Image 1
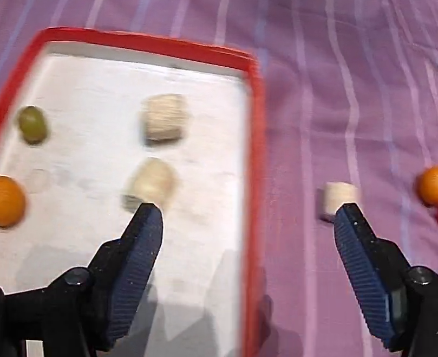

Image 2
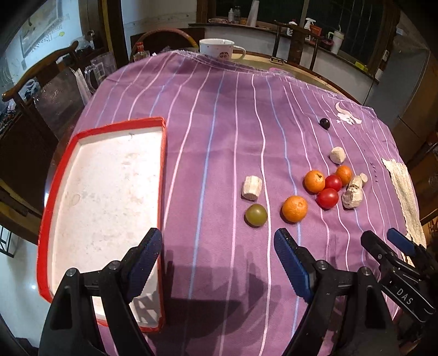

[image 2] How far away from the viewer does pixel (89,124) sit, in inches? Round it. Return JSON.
{"estimate_in": 11}
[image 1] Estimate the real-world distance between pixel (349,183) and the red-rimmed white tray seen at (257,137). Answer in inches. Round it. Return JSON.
{"estimate_in": 3}
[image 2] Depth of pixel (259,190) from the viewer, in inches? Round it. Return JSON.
{"estimate_in": 8}
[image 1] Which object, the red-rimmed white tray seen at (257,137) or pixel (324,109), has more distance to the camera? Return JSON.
{"estimate": "pixel (324,109)"}
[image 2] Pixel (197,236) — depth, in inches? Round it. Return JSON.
{"estimate_in": 7}
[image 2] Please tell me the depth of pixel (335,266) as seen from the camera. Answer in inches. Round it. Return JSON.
{"estimate_in": 7}
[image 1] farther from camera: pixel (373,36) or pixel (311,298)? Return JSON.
{"estimate": "pixel (373,36)"}
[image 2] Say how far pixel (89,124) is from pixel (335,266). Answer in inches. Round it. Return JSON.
{"estimate_in": 20}
